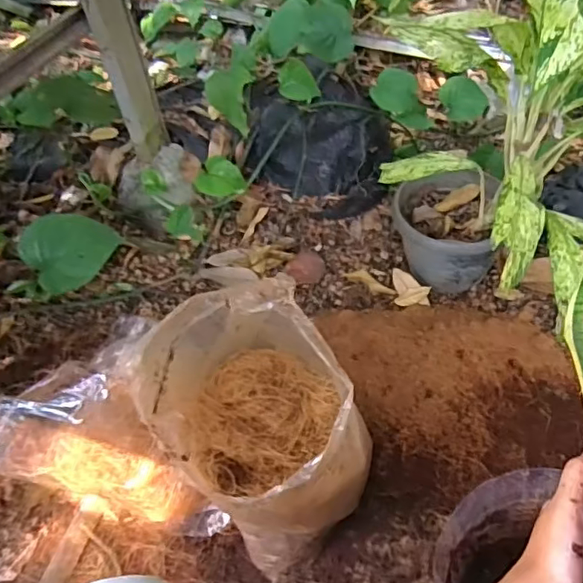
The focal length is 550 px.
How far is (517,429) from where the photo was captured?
0.89 meters

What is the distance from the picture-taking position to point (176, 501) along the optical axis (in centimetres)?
80.8

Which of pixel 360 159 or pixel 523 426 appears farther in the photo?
pixel 360 159

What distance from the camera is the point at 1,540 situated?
2.793 ft

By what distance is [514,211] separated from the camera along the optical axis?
70.9 cm

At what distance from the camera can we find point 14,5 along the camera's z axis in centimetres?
190.7

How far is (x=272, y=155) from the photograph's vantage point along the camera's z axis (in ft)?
4.01

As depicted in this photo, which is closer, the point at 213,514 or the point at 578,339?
the point at 578,339

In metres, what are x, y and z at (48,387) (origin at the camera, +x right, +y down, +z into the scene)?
(-0.337, 0.134, 0.849)

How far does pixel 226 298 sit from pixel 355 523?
40.7cm

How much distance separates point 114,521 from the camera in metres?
0.86

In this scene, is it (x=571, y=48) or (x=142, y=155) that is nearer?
(x=571, y=48)

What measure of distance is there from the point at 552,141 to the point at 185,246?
0.75 m

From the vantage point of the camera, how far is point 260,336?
944 millimetres

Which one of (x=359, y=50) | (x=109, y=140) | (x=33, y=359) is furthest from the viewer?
(x=359, y=50)

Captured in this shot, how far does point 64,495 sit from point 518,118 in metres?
0.92

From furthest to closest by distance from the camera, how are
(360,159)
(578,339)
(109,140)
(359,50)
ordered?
(359,50) > (109,140) > (360,159) > (578,339)

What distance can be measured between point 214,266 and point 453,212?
1.672ft

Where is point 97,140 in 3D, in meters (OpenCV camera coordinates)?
(-0.449, -0.361, 1.380)

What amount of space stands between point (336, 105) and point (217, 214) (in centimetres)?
34.2

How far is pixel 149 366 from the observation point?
0.62 metres

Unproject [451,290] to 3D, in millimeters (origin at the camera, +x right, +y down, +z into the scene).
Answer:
(323, -2, 1071)

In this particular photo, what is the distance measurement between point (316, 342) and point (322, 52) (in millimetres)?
811
